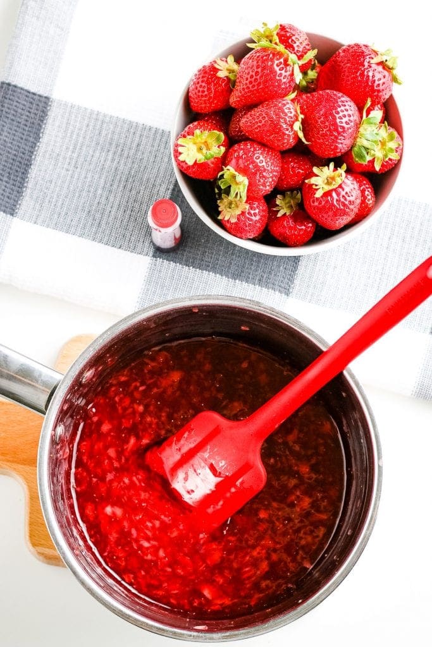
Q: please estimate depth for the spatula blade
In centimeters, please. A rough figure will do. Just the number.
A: 59
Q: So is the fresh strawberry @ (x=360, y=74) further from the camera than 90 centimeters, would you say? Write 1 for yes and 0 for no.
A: 0
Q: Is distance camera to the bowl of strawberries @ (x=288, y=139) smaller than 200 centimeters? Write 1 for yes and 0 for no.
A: 1
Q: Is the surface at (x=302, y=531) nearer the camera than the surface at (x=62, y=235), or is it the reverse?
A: surface at (x=302, y=531)
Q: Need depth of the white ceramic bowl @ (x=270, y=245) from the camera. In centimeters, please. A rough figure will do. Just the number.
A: 66
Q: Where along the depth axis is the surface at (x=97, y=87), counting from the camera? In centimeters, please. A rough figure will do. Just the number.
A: 71
